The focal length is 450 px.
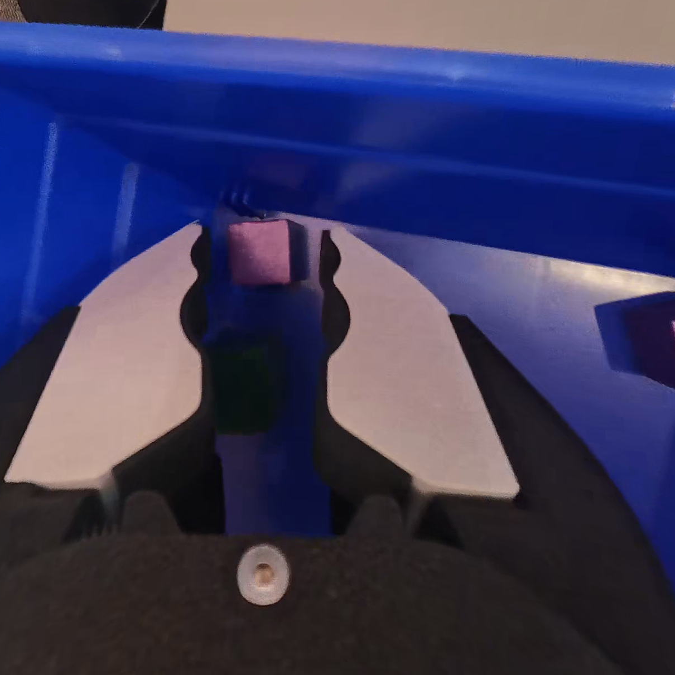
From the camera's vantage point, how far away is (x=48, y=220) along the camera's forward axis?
0.08 meters

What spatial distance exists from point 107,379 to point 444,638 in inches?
2.29

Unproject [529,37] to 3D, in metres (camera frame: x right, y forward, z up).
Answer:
(0.059, 0.138, 0.095)

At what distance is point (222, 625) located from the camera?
1.95 inches

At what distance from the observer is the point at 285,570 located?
0.181 feet

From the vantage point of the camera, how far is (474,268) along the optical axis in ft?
0.49

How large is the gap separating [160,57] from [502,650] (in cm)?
7.6

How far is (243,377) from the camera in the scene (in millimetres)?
136

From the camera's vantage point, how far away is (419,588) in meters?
0.06

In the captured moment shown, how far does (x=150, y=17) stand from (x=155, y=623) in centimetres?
104.9

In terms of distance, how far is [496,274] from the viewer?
15.0 centimetres

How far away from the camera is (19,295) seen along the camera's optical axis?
0.08 m

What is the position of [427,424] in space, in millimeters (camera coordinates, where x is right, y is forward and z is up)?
(13, 77, -13)

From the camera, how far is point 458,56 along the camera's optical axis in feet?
0.16

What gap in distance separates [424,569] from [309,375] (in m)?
0.11

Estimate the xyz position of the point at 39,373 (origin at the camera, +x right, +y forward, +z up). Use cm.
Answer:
(-5.2, 7.2, -0.6)
